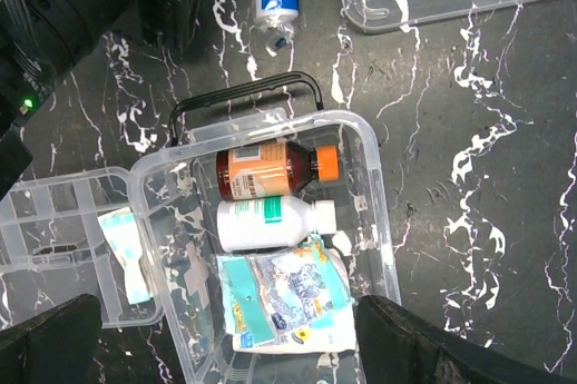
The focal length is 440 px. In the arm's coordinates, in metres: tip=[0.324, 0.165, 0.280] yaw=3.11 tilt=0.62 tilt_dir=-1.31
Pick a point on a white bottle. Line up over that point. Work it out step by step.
White bottle: at (266, 222)
Spot straight below the gripper: (290, 197)
Error right in the image ~ -0.018 m
Error up in the image ~ -0.021 m
Image right, in the arm's axes = (cos(yaw), sin(yaw)) = (cos(3.11), sin(3.11)) = (-1.000, 0.032)
Image up, in the arm's axes = (-sin(yaw), cos(yaw)) = (-0.032, -1.000)
Move = error right * image right + error up * image up = -0.018 * (-1.000, 0.032) + (-0.021) * (-0.032, -1.000) = (0.019, 0.020) m
New position = tip + move = (0.324, 0.165) + (0.019, 0.020) = (0.343, 0.185) m
Distance to move = sqrt(0.019**2 + 0.020**2) = 0.028 m
Lined up before the move (within 0.02 m)? 0.028 >= 0.02, so no
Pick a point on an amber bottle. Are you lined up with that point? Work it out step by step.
Amber bottle: at (266, 168)
Spot straight below the gripper: (290, 197)
Error right in the image ~ -0.019 m
Error up in the image ~ 0.024 m
Image right, in the arm's axes = (cos(yaw), sin(yaw)) = (cos(3.11), sin(3.11)) = (-1.000, 0.032)
Image up, in the arm's axes = (-sin(yaw), cos(yaw)) = (-0.032, -1.000)
Move = error right * image right + error up * image up = -0.019 * (-1.000, 0.032) + 0.024 * (-0.032, -1.000) = (0.018, -0.025) m
New position = tip + move = (0.324, 0.165) + (0.018, -0.025) = (0.342, 0.140) m
Distance to move = sqrt(0.018**2 + (-0.025)**2) = 0.031 m
Lined up (within 0.02 m)? 0.031 >= 0.02, so no
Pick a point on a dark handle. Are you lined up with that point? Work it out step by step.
Dark handle: at (245, 91)
Spot straight below the gripper: (290, 197)
Error right in the image ~ -0.044 m
Error up in the image ~ 0.086 m
Image right, in the arm's axes = (cos(yaw), sin(yaw)) = (cos(3.11), sin(3.11)) = (-1.000, 0.032)
Image up, in the arm's axes = (-sin(yaw), cos(yaw)) = (-0.032, -1.000)
Move = error right * image right + error up * image up = -0.044 * (-1.000, 0.032) + 0.086 * (-0.032, -1.000) = (0.041, -0.087) m
New position = tip + move = (0.324, 0.165) + (0.041, -0.087) = (0.365, 0.078) m
Distance to move = sqrt(0.041**2 + (-0.087)**2) = 0.096 m
Lined up (within 0.02 m)? 0.096 >= 0.02, so no
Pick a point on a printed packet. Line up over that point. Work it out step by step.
Printed packet: at (286, 305)
Spot straight below the gripper: (290, 197)
Error right in the image ~ 0.003 m
Error up in the image ~ -0.089 m
Image right, in the arm's axes = (cos(yaw), sin(yaw)) = (cos(3.11), sin(3.11)) = (-1.000, 0.032)
Image up, in the arm's axes = (-sin(yaw), cos(yaw)) = (-0.032, -1.000)
Move = error right * image right + error up * image up = 0.003 * (-1.000, 0.032) + (-0.089) * (-0.032, -1.000) = (0.000, 0.089) m
New position = tip + move = (0.324, 0.165) + (0.000, 0.089) = (0.324, 0.254) m
Distance to move = sqrt(0.000**2 + 0.089**2) = 0.089 m
Lined up before the move (within 0.02 m)? 0.089 >= 0.02, so no
